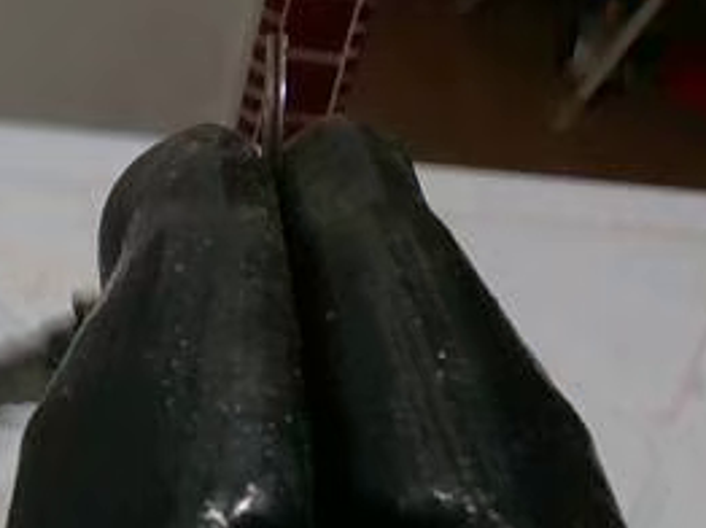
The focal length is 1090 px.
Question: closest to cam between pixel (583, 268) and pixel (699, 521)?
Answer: Pixel (699, 521)

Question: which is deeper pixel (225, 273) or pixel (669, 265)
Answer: Pixel (669, 265)

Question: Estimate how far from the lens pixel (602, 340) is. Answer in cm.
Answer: 34.3 centimetres

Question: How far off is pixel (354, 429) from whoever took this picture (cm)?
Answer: 6.6 centimetres

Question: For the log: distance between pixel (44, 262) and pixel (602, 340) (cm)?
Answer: 16.6 centimetres

